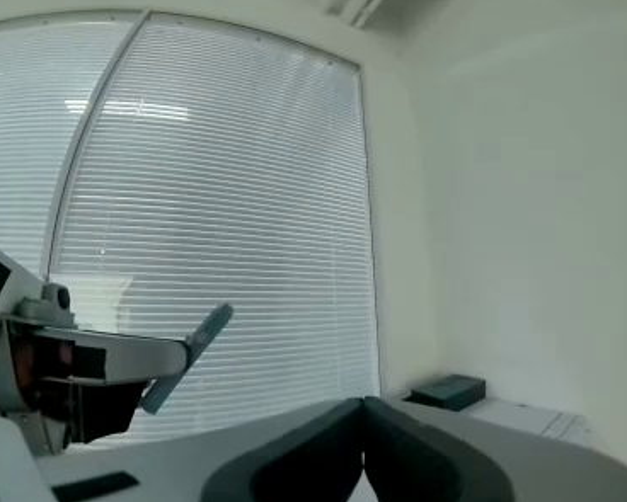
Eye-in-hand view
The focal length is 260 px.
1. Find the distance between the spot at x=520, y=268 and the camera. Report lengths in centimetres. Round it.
72 cm.
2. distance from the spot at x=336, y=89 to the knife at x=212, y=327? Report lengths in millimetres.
1478 mm.
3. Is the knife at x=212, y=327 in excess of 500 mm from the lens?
No.
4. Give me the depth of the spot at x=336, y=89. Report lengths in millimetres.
1312 mm.
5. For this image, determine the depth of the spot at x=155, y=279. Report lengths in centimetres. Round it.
82 cm.
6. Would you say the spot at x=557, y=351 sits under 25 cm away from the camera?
No.
